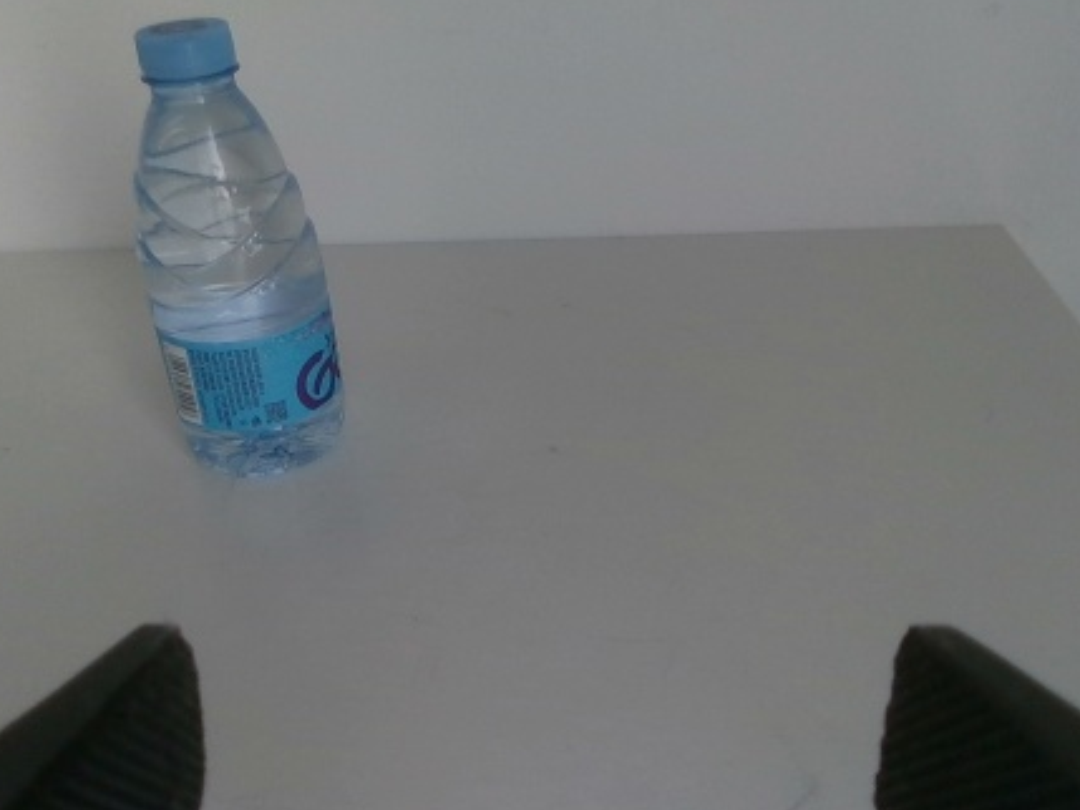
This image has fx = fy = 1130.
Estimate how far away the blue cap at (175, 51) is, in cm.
36.5
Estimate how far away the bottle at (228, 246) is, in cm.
39.4
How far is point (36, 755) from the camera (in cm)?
8.8
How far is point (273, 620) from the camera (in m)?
0.368
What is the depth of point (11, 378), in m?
0.538
